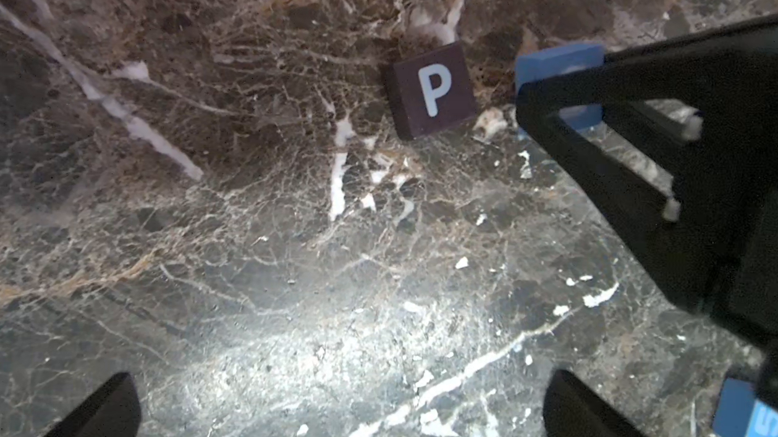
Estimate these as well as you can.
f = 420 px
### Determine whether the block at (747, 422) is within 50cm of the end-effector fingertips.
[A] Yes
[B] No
A

